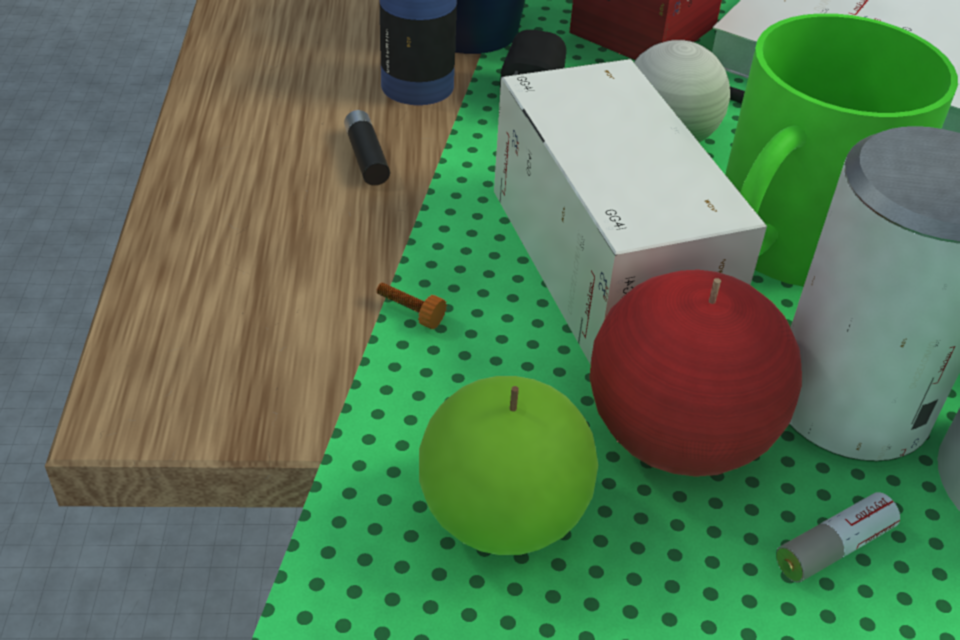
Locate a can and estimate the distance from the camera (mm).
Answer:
(883, 299), 393 mm

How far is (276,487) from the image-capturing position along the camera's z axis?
44.7 centimetres

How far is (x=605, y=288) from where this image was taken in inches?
17.70

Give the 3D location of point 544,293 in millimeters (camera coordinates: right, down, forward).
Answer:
(30, -12, 517)

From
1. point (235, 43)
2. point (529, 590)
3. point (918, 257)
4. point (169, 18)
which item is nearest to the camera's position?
point (918, 257)

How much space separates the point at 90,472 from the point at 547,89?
262mm

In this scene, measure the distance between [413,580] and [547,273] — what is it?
0.561ft

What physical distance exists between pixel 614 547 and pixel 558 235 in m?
0.14

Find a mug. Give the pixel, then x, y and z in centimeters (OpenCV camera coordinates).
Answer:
[821, 130], at (14.5, -8.1, 47.3)

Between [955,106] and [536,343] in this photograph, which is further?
[955,106]

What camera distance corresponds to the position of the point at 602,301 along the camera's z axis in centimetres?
45.5

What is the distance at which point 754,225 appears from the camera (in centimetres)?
45.0

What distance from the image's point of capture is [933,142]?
1.320 ft

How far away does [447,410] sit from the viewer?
392 mm

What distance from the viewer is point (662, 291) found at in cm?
41.4

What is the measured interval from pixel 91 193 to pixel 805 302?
1.81 meters

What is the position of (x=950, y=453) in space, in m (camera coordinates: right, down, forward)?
(0.186, 0.053, 0.439)

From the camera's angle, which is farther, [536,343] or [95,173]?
[95,173]

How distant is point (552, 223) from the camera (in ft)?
1.62
